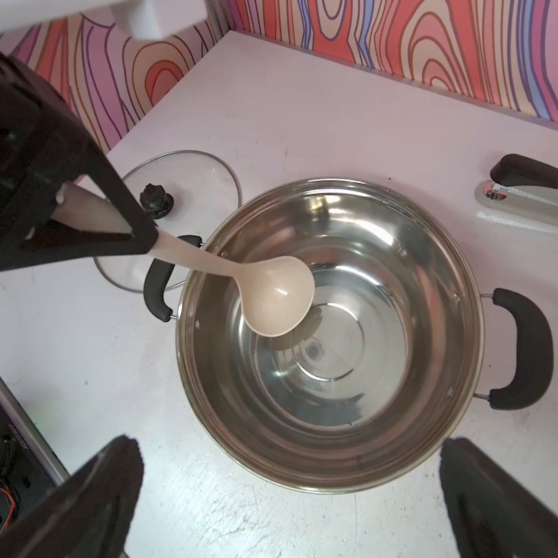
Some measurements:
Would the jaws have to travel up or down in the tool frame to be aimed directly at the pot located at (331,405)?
down
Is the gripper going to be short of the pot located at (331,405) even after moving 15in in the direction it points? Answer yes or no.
no
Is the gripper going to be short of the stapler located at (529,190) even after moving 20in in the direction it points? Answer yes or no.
no
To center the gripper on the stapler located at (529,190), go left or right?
right
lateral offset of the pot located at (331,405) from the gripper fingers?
right 3.7cm
